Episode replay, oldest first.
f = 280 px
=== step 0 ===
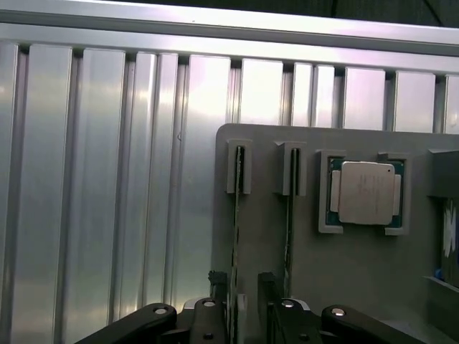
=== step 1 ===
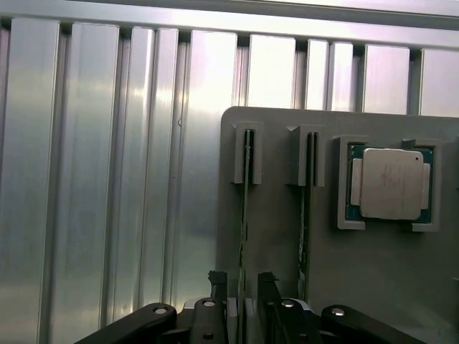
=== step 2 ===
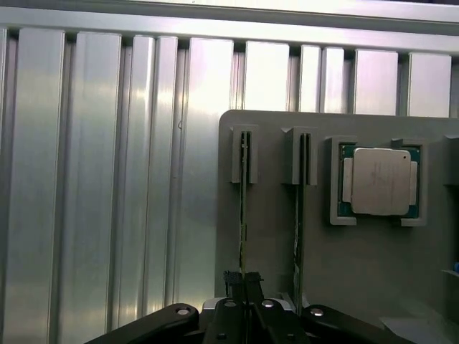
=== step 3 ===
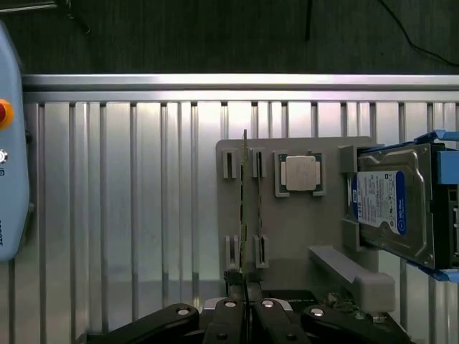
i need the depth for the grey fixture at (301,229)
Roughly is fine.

approximately 0.37 m

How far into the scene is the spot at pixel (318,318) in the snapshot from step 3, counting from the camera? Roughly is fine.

approximately 0.10 m

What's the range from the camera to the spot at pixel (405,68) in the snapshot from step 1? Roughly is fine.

approximately 0.19 m

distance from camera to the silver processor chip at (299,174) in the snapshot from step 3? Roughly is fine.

approximately 0.35 m

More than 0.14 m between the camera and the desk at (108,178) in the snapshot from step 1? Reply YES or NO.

YES

